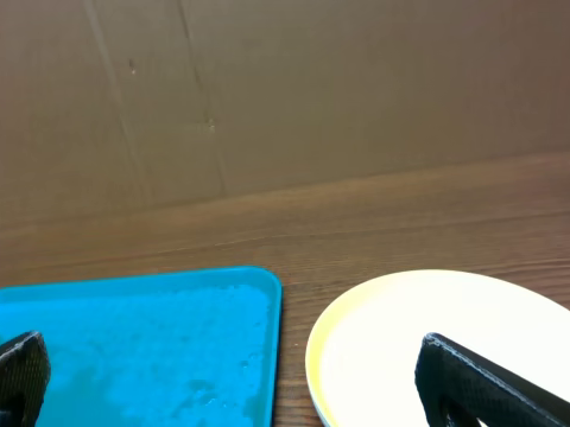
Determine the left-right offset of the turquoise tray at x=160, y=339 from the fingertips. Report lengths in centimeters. 6.8 cm left
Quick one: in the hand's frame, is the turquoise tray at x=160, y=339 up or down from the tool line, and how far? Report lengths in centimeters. 19.5 cm down
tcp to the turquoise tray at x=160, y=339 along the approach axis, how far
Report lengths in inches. approximately 8.4 in
